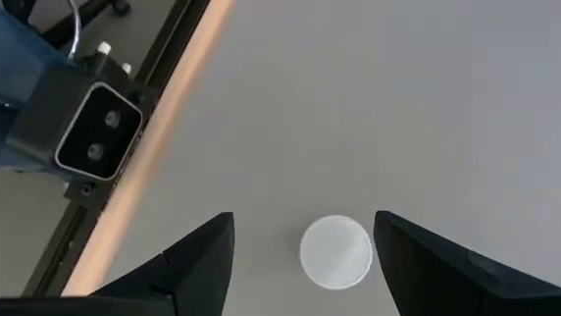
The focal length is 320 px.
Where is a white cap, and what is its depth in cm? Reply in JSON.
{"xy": [336, 249], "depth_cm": 11.6}
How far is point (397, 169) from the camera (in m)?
0.18
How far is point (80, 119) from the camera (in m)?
0.14
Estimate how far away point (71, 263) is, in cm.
17.7
